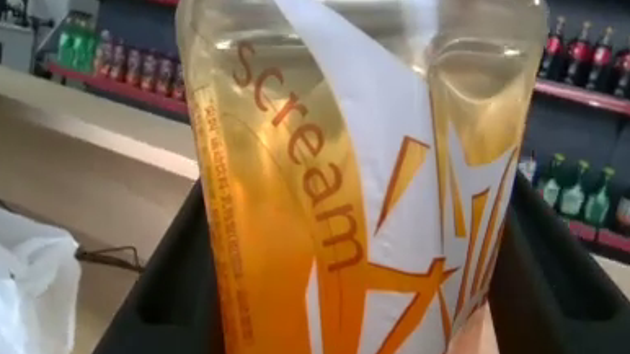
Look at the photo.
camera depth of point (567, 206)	5.4 feet
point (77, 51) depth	6.5 feet
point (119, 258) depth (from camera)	1.8 feet
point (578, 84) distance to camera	5.3 feet
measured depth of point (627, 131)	5.5 feet
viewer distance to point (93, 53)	6.6 feet
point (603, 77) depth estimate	5.2 feet
